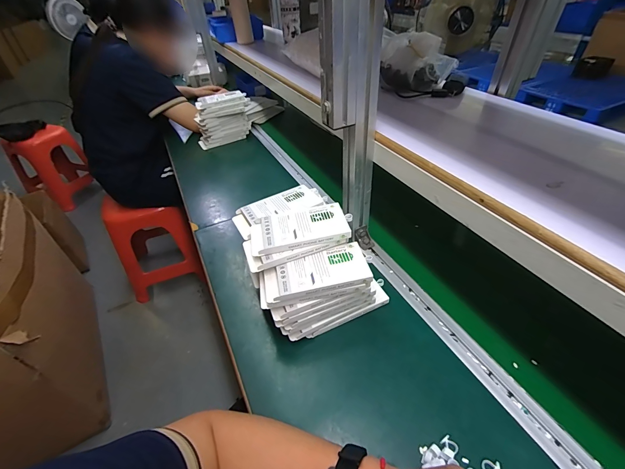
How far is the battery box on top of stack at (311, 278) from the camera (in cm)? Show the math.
Opposite edges: (265, 294), (368, 264)
Actual span: about 16.0 cm
Apparent span = sqrt((368 - 265)^2 + (294 - 264)^2) = 107 px
Focal length: about 300 px
Distance from the camera = focal length * actual span / apparent span = 300 * 16.0 / 107 = 44.9 cm
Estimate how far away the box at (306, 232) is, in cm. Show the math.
Opposite edges: (250, 240), (347, 221)
Actual span: about 15.9 cm
Apparent span = sqrt((347 - 250)^2 + (240 - 221)^2) = 99 px
Distance from the camera = focal length * actual span / apparent span = 300 * 15.9 / 99 = 48.2 cm
